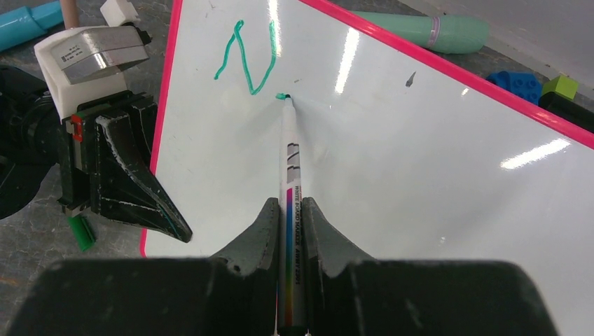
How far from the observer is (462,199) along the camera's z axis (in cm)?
18.1

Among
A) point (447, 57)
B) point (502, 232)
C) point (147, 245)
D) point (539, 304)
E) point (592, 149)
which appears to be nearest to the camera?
point (539, 304)

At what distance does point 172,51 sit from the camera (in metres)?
0.195

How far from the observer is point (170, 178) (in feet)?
0.809

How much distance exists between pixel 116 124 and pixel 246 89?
0.106 m

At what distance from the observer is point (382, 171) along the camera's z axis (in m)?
0.188

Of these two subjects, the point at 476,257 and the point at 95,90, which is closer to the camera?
the point at 476,257

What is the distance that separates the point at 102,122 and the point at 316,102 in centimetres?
15.2

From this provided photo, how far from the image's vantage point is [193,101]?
206 mm

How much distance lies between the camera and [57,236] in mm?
338

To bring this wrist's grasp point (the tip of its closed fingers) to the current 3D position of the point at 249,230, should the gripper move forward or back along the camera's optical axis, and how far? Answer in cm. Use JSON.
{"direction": "back", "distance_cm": 4.8}

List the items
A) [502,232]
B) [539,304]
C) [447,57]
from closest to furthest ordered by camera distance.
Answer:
1. [539,304]
2. [502,232]
3. [447,57]

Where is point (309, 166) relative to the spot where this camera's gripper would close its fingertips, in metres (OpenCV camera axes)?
(0.010, -0.019, 0.053)

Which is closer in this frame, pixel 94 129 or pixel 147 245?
pixel 94 129

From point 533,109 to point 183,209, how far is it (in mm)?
247

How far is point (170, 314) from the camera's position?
31 millimetres

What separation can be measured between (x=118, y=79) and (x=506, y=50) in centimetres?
46.7

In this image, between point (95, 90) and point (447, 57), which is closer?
point (95, 90)

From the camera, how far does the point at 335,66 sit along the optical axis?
16.7 centimetres

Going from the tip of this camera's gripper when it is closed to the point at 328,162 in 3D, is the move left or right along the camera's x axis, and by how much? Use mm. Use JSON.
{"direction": "right", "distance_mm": 23}

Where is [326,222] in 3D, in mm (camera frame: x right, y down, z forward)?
(11, 19, 110)

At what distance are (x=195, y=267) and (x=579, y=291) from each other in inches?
9.78

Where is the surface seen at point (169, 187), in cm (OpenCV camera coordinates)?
(-10.5, 1.5, 25.2)

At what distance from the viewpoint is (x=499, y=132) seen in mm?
157

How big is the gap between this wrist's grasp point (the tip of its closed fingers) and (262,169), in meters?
0.071

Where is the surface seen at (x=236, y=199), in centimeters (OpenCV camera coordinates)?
(-4.6, 2.3, 23.4)

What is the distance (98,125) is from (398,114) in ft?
0.669
